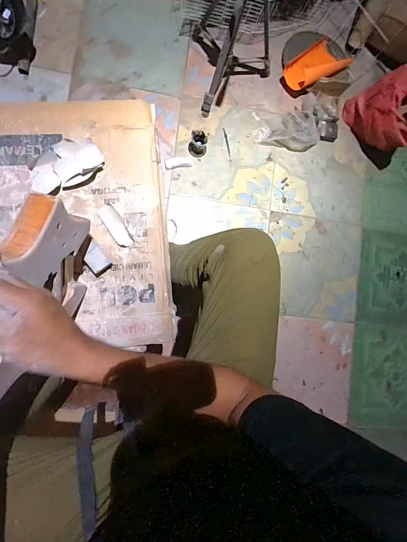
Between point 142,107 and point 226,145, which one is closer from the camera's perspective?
point 142,107

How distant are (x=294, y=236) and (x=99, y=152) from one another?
78.1 cm

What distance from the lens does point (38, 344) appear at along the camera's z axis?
10.65 inches

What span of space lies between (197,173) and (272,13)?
0.629 meters

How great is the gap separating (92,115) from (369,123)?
3.117ft

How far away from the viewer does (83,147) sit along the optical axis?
59.2 cm

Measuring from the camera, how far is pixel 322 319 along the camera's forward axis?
112.0cm

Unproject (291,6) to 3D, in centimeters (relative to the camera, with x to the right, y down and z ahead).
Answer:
(32.6, -97.8, 105.8)

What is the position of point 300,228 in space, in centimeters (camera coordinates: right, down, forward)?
(38.0, -16.8, 112.2)

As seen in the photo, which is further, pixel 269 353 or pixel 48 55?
pixel 48 55

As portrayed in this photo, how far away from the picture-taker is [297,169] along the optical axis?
1.139m

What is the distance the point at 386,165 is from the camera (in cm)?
121.2

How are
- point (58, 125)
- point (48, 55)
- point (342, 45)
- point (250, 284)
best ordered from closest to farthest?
1. point (250, 284)
2. point (58, 125)
3. point (48, 55)
4. point (342, 45)

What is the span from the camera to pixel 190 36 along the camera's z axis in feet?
3.604

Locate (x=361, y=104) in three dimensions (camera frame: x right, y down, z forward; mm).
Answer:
(605, -639, 1096)

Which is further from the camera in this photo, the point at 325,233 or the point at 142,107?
the point at 325,233

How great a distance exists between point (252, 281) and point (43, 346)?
33.0 centimetres

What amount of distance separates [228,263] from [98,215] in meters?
0.311

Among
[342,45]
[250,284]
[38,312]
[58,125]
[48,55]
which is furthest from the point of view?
[342,45]

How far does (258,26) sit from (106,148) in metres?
0.890

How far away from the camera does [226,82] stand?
1118 mm

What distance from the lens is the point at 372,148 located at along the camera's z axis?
109.1cm

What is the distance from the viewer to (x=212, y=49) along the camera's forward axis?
108.4cm
